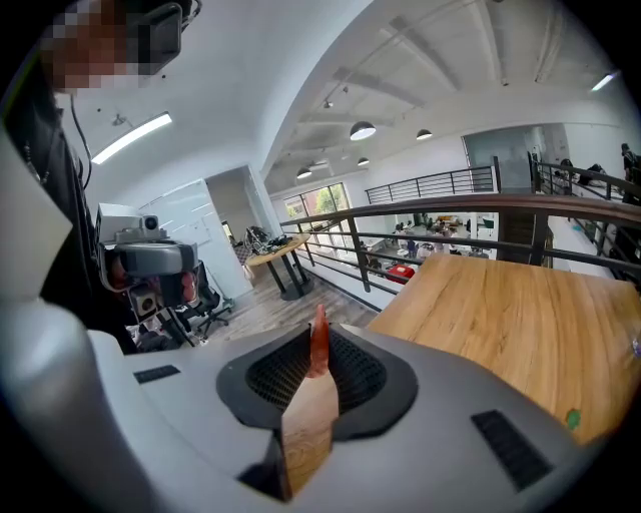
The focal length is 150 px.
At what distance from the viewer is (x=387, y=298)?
1.352m

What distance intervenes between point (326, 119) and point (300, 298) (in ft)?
14.066

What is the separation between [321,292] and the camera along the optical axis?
2022 millimetres

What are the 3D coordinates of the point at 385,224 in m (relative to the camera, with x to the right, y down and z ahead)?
(3.408, -1.497, 7.608)

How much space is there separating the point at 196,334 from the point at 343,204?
23.631 feet

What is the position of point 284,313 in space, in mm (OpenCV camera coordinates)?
(-456, 761, 1811)

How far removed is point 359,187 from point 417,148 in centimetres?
320.4

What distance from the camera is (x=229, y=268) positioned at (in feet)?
8.253

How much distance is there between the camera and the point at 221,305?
7.625 feet

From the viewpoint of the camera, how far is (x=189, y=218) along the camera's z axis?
2.078 m

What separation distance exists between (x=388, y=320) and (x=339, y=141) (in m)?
6.240

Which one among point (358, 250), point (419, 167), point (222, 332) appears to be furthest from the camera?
point (419, 167)

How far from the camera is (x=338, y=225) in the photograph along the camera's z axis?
6.994 metres

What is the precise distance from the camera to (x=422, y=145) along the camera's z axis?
13.423ft

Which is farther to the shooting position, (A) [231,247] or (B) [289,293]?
(A) [231,247]

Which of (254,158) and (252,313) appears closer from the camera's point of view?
(252,313)

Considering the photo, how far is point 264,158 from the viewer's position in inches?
83.62

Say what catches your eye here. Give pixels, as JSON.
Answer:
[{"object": "light wooden table", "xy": [500, 311]}, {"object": "thin orange-red shrimp", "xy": [318, 330]}]
